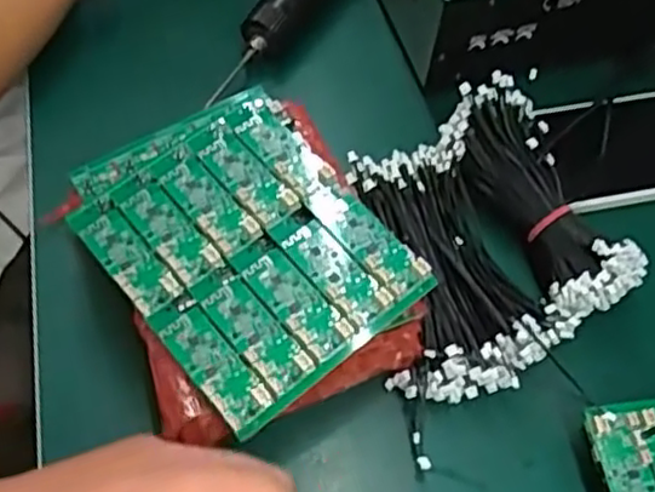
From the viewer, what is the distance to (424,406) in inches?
15.43

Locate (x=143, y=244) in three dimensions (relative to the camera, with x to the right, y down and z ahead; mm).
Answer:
(-91, -1, 379)

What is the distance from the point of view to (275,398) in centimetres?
34.1

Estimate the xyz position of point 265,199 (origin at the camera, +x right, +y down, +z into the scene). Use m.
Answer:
(-0.031, -0.024, 0.388)

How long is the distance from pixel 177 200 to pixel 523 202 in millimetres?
191

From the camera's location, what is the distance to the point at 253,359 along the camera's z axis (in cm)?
34.9

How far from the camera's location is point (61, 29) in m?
0.496

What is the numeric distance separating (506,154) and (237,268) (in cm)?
17.1

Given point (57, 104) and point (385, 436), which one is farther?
point (57, 104)

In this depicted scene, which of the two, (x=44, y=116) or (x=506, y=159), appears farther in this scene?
(x=44, y=116)

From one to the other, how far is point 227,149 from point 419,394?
16.1 centimetres

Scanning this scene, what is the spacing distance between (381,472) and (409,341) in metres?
0.066

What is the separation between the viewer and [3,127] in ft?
2.013

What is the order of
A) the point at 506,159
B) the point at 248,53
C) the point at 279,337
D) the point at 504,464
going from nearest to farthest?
1. the point at 279,337
2. the point at 504,464
3. the point at 506,159
4. the point at 248,53

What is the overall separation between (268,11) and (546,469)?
324 mm

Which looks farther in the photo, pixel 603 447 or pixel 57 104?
pixel 57 104

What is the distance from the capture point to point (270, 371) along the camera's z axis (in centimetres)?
34.6

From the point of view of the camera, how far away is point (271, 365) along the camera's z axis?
347 millimetres

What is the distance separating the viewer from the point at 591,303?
412mm

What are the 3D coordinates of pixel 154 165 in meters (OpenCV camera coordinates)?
(-0.092, -0.043, 0.405)

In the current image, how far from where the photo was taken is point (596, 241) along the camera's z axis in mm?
404

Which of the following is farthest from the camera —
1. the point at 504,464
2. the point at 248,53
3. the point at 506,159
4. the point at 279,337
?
the point at 248,53

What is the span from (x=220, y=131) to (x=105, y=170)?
0.065 meters
